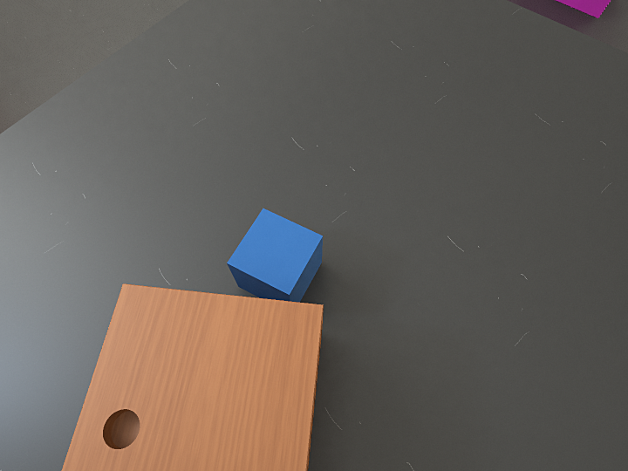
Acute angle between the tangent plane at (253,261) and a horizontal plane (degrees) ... 0 deg
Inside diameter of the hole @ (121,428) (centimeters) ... 1.8 centimeters
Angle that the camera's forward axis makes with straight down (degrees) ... 26 deg
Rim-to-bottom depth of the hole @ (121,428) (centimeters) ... 0.9 centimeters
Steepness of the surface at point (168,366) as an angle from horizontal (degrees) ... 0 deg
